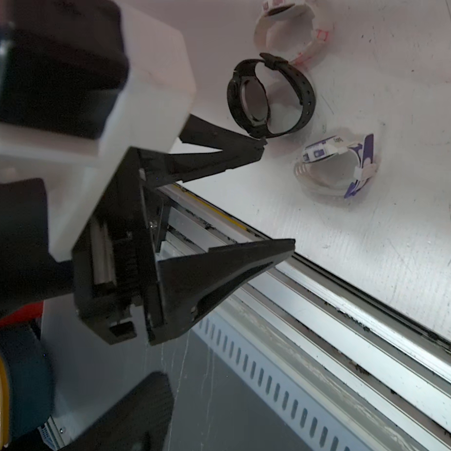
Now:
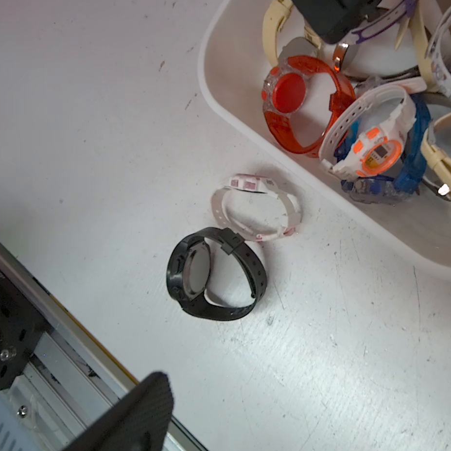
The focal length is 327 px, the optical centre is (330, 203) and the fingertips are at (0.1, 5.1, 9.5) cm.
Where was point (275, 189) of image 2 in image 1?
[302, 0]
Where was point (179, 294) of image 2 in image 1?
[244, 122]
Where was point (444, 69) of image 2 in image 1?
out of view
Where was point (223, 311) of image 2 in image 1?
[283, 133]
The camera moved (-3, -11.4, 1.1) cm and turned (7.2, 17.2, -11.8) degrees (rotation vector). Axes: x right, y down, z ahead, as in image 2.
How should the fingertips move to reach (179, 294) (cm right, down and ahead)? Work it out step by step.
Same point in image 1: (244, 122)
Lens distortion: small
With the camera's turn undone = (244, 122) rotated by (-7.2, -17.2, 11.8) degrees = (148, 129)
Parallax in y = 129 - 294 = -165 px
Pixels from centre = 129 - 203 = -74 px
Depth = (focal length * move down - pixels from centre * move ahead) / parallax = (327 * (-11.4) - (-74) * 1.1) / (-165) = (-3727.8 - (-81.4)) / (-165) = -3646.4 / (-165) = 22.1 cm
Right of the camera: about -10.3 cm
Down from the camera: about 5.8 cm
Offset = (right, down, depth) - fingertips = (-10.3, 5.8, 22.1) - (0.1, 5.1, 9.5) = (-10.4, 0.7, 12.6) cm
Between the fingers? no
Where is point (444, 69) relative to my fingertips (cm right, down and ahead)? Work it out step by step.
Same point in image 1: out of view, so can't triangulate
Depth: about 19.4 cm
Right of the camera: about 6.8 cm
Down from the camera: about -7.4 cm
Offset = (right, down, depth) - fingertips = (6.8, -7.4, 19.4) - (0.1, 5.1, 9.5) = (6.7, -12.5, 9.9) cm
Between the fingers? no
